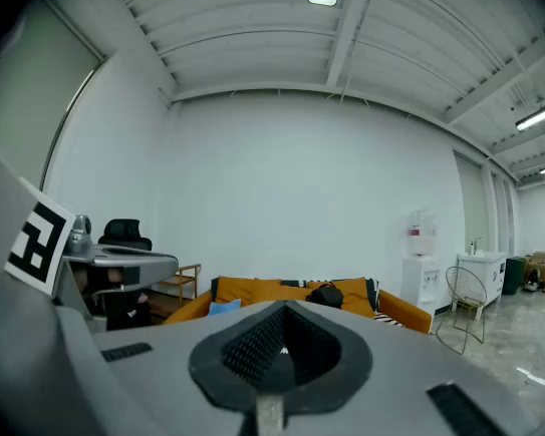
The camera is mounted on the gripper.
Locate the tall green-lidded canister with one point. I don't see any tall green-lidded canister in this image.
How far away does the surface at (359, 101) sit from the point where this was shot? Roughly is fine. 5 feet.
